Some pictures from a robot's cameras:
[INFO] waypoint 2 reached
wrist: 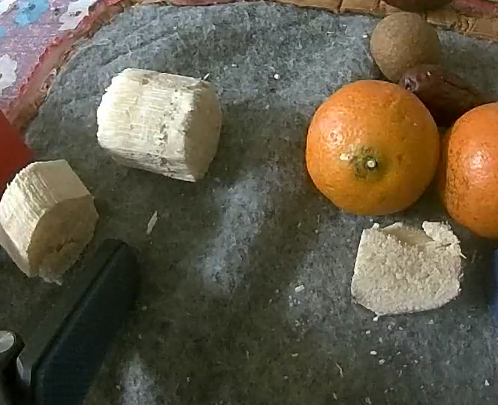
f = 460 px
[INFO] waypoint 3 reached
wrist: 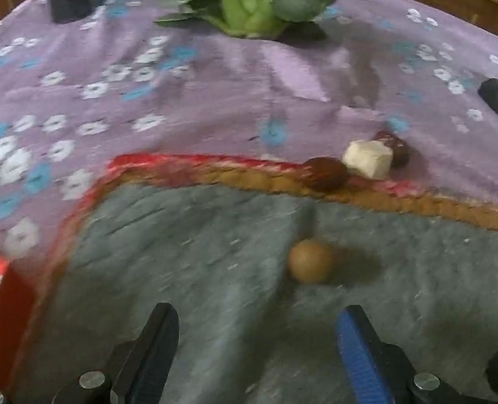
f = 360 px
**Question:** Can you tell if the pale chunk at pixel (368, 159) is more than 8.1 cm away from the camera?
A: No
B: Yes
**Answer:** B

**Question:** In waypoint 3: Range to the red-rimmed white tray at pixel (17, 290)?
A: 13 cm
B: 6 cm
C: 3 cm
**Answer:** A

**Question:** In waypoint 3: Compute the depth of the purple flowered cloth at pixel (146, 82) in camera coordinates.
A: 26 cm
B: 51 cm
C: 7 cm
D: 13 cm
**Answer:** A

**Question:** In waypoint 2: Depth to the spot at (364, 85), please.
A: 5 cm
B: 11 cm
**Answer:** B

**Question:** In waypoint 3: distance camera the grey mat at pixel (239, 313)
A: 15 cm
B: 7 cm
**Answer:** A

